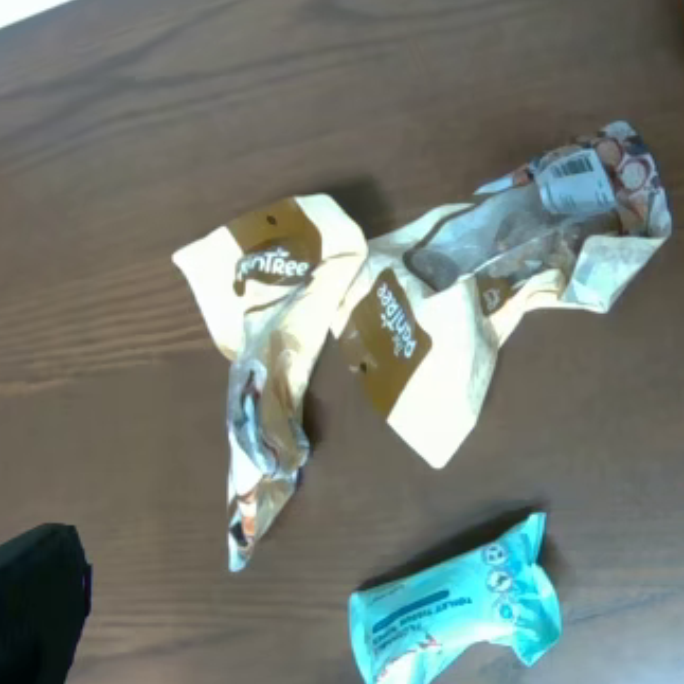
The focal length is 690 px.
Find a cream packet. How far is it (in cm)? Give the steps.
Location: (545, 246)
Opposite edges: (367, 390), (636, 135)
Apparent size = sqrt((636 - 367)**2 + (390 - 135)**2) = 371 px
Actual size ~ 22.0 cm
Distance = focal length * actual size / apparent size = 690 * 22.0 / 371 = 40.9 cm
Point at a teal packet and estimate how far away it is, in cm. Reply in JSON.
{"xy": [479, 598], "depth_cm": 34.1}
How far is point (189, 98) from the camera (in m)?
0.542
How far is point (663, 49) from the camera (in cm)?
43.0
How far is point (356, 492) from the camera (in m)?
0.422
